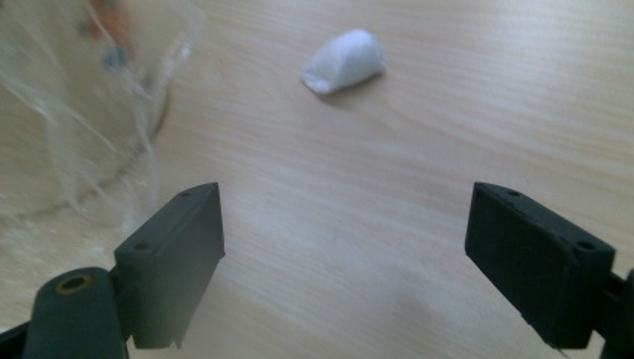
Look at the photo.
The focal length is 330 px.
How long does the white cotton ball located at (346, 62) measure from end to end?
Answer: I'd put the white cotton ball located at (346, 62) at 4.8 cm.
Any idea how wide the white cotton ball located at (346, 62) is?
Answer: 2.7 cm or so.
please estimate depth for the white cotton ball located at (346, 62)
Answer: The white cotton ball located at (346, 62) sits about 17.8 cm away.
